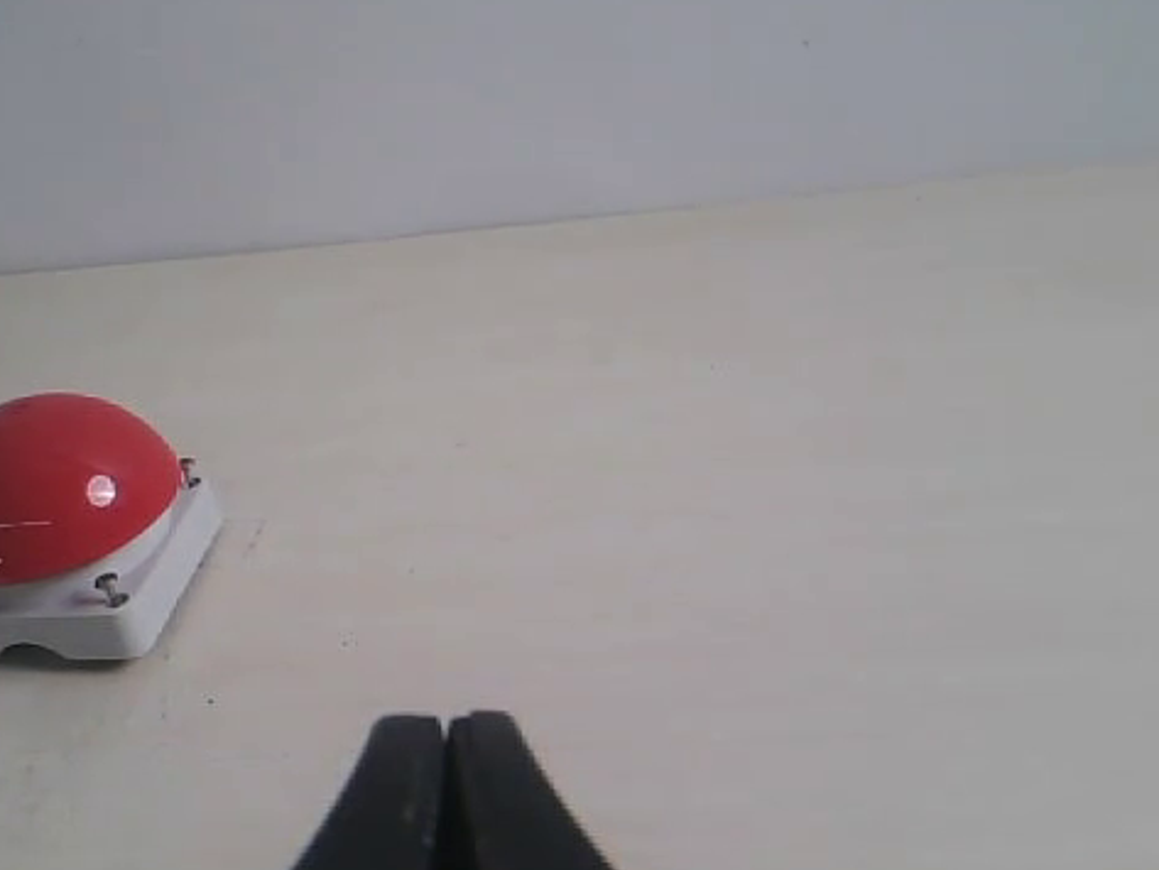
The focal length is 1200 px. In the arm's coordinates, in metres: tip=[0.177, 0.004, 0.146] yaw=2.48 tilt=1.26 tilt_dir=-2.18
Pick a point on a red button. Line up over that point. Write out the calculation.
Red button: at (42, 488)
Going straight down, the gripper lands: below the image
Gap right in the image ~ -0.150 m
Gap up in the image ~ 0.240 m
Image right, in the arm's axes = (cos(yaw), sin(yaw)) = (cos(2.48), sin(2.48)) = (-0.789, 0.614)
Image up, in the arm's axes = (-sin(yaw), cos(yaw)) = (-0.614, -0.789)
Move = gap right * image right + gap up * image up = -0.150 * (-0.789, 0.614) + 0.240 * (-0.614, -0.789) = (-0.029, -0.281) m
New position = tip + move = (0.177, 0.004) + (-0.029, -0.281) = (0.148, -0.277) m
Distance to move = sqrt((-0.029)**2 + (-0.281)**2) = 0.282 m
Lined up already (within 0.02 m)? 0.282 >= 0.02, so no
